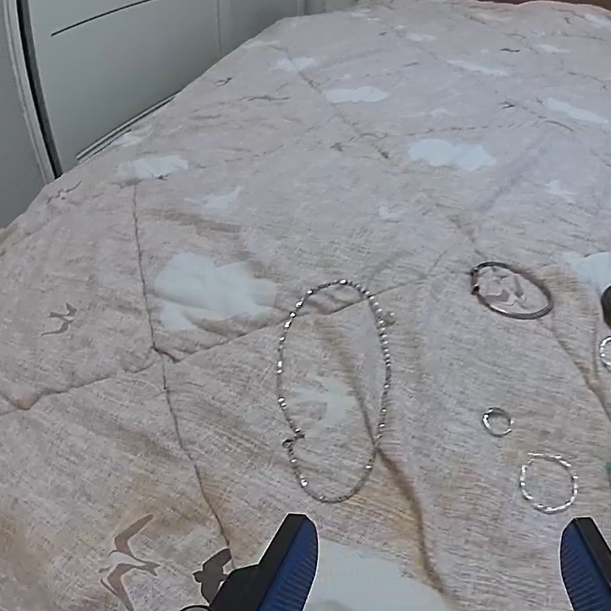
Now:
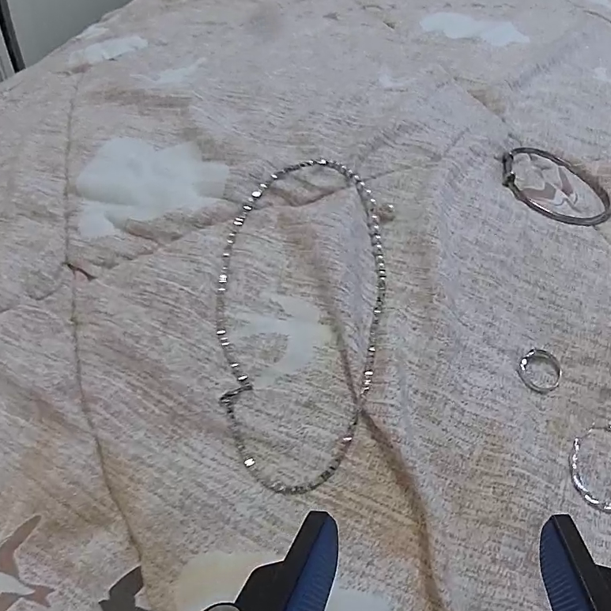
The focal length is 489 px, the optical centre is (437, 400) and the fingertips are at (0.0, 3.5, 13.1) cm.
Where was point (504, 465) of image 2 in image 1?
[472, 481]
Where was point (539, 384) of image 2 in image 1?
[496, 431]
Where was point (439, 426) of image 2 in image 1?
[428, 458]
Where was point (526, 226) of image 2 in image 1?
[486, 323]
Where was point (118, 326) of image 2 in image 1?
[207, 394]
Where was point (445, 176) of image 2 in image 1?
[429, 291]
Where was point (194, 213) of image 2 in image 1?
[254, 317]
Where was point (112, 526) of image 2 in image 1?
[207, 522]
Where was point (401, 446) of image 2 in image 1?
[405, 470]
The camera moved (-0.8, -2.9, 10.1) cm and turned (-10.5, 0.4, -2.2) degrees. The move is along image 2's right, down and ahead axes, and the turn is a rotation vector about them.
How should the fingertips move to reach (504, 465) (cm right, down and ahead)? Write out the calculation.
In image 1: (472, 481)
Lens distortion: small
With the camera's turn undone = (472, 481) rotated by (10.5, -0.4, 2.2) degrees = (467, 392)
Shift in y = 392 − 465 = -73 px
Pixels from centre = 392 − 400 = -8 px
Depth = (focal length × move down − pixels from centre × move ahead) / shift = (489 × (-2.9) − (-8) × 10.1) / (-73) = (-1418.1 − (-80.8)) / (-73) = -1337.3 / (-73) = 18.3 cm
Right of the camera = (x − centre x) × depth / focal length = (504 − 437) × 18.3 / 489 = 2.5 cm
Down from the camera = (y − centre y) × depth / focal length = (465 − 400) × 18.3 / 489 = 2.4 cm
Offset = (right, down, depth) − fingertips = (2.5, 2.4, 18.3) − (0.0, 3.5, 13.1) = (2.5, -1.1, 5.2) cm
Between the fingers? no
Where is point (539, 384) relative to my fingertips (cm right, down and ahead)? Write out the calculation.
In image 1: (496, 431)
Lens distortion: small
With the camera's turn undone = (496, 431) rotated by (10.5, -0.4, 2.2) degrees = (493, 343)
Shift in x = 493 − 539 = -46 px
Pixels from centre = 493 − 437 = 56 px
Depth = (focal length × move right − pixels from centre × move ahead) / shift = (489 × (-0.8) − 56 × 10.1) / (-46) = (-391.2 − 565.6) / (-46) = -956.8 / (-46) = 20.8 cm
Right of the camera = (x − centre x) × depth / focal length = (539 − 437) × 20.8 / 489 = 4.3 cm
Down from the camera = (y − centre y) × depth / focal length = (384 − 400) × 20.8 / 489 = -0.7 cm
Offset = (right, down, depth) − fingertips = (4.3, -0.7, 20.8) − (0.0, 3.5, 13.1) = (4.3, -4.2, 7.7) cm
Between the fingers? no
